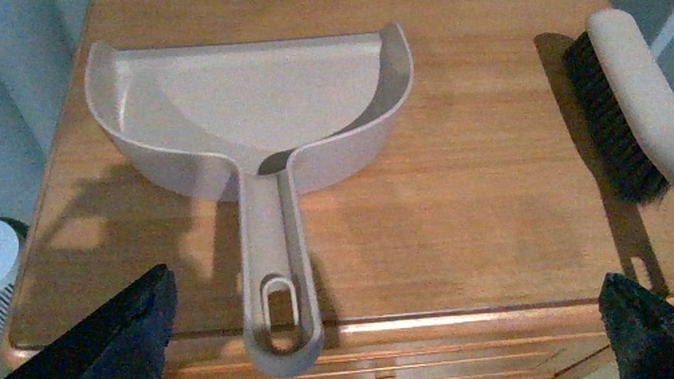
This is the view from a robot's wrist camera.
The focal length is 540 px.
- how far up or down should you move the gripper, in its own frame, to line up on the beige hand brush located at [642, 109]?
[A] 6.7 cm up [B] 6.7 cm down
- B
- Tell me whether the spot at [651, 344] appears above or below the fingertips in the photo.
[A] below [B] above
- A
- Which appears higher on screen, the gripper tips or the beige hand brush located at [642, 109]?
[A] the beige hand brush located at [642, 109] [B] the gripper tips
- A
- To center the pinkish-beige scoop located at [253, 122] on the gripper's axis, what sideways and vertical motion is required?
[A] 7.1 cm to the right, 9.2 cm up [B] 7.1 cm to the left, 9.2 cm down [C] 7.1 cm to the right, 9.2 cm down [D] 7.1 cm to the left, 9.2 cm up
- B
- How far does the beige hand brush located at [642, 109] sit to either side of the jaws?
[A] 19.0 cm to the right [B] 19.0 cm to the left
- A
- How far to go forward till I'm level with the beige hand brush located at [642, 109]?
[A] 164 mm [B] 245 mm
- B
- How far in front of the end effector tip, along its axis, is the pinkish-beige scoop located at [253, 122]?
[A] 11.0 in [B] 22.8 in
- A
